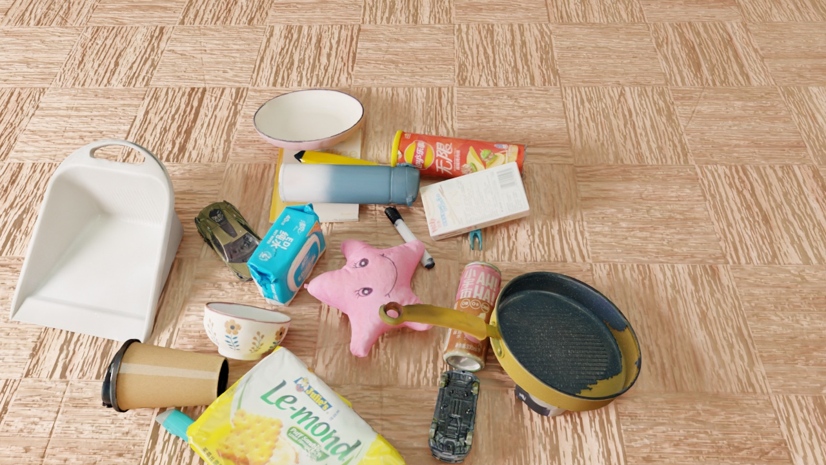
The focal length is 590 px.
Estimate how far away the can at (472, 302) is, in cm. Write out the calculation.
Edge pixels: (482, 261), (460, 370)
Actual size parallel to the image plane ≈ 15.2 cm
Size in the image = √((482 − 460)² + (370 − 261)²) = 111 px
Depth = focal length × actual size / size in the image = 590 × 15.2 / 111 = 80.8 cm
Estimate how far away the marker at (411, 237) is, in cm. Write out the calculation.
Edge pixels: (387, 207), (432, 268)
Actual size parallel to the image plane ≈ 11.8 cm
Size in the image = √((432 − 387)² + (268 − 207)²) = 76 px
Depth = focal length × actual size / size in the image = 590 × 11.8 / 76 = 91.6 cm
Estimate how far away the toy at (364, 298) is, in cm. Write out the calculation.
Edge pixels: (419, 240), (353, 354)
Actual size parallel to the image plane ≈ 18.4 cm
Size in the image = √((419 − 353)² + (354 − 240)²) = 132 px
Depth = focal length × actual size / size in the image = 590 × 18.4 / 132 = 82.2 cm
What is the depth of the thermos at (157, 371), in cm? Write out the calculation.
Edge pixels: (108, 365), (226, 389)
Actual size parallel to the image plane ≈ 15.5 cm
Size in the image = √((226 − 108)² + (389 − 365)²) = 120 px
Depth = focal length × actual size / size in the image = 590 × 15.5 / 120 = 76.2 cm
